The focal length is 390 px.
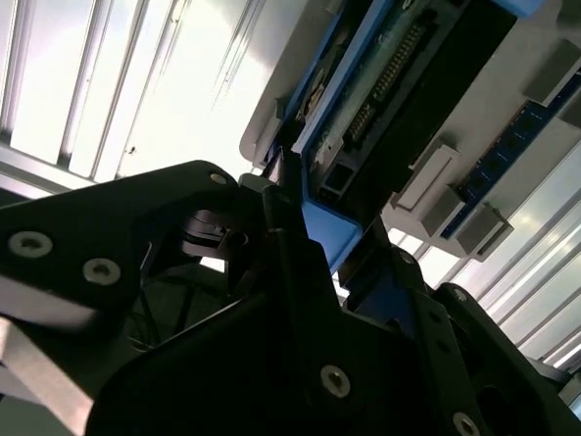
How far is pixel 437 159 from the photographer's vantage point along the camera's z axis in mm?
262

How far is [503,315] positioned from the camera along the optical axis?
1.194 ft

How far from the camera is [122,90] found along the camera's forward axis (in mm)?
253

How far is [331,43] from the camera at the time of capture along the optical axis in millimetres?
198

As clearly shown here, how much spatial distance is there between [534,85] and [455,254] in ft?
0.452

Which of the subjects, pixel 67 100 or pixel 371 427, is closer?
pixel 371 427

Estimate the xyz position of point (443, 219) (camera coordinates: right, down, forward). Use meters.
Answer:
(0.108, 0.001, 0.274)

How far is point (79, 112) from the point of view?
260 millimetres

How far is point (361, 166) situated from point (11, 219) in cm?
9.3

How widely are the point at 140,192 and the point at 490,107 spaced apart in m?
0.242

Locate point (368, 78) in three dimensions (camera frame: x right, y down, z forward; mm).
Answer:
(25, -45, 124)

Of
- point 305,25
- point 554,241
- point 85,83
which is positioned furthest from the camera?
point 554,241

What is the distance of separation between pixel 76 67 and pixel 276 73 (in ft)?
0.418

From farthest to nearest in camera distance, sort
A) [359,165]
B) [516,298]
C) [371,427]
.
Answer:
[516,298]
[359,165]
[371,427]

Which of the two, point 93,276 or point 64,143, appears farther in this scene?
point 64,143

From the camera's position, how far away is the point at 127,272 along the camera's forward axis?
0.071m

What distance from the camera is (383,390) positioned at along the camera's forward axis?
0.252 ft

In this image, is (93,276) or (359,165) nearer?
(93,276)

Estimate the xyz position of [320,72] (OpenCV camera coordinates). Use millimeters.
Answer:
(15, -72, 190)

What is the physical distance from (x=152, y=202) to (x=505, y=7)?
0.100m

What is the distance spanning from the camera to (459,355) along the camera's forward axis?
0.088 metres

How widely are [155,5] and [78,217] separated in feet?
0.653

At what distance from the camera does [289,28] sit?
0.766 feet
